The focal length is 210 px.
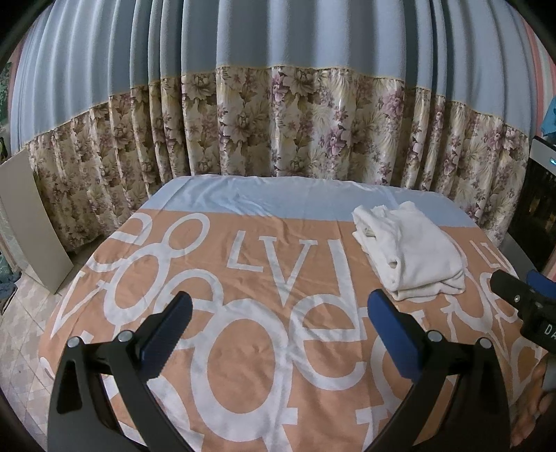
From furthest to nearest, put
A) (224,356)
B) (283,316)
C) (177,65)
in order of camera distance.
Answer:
(177,65)
(283,316)
(224,356)

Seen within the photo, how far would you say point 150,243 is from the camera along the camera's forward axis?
1.265ft

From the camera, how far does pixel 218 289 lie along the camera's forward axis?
1.005 ft

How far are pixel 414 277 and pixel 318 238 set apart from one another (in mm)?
201

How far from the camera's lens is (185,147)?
32.07 inches

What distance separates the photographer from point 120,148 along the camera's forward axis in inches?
30.23

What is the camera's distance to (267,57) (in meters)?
0.63

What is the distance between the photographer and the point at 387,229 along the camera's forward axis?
0.33 metres

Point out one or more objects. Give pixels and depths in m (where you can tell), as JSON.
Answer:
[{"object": "garment", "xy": [414, 254], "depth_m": 0.296}, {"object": "grey board", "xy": [28, 223]}]

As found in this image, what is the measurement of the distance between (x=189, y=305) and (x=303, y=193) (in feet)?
1.66

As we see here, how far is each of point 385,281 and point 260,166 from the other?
0.76 metres

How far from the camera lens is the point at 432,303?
0.875ft

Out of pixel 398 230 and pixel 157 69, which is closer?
pixel 398 230

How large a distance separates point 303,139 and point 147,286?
0.77 meters

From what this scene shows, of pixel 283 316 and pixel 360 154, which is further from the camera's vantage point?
pixel 360 154

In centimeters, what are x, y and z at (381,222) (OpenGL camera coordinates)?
(18.2, 1.1, -34.9)

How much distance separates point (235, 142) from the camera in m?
0.76

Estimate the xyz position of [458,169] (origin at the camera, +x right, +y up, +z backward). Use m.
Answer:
(0.836, 0.272, -0.703)
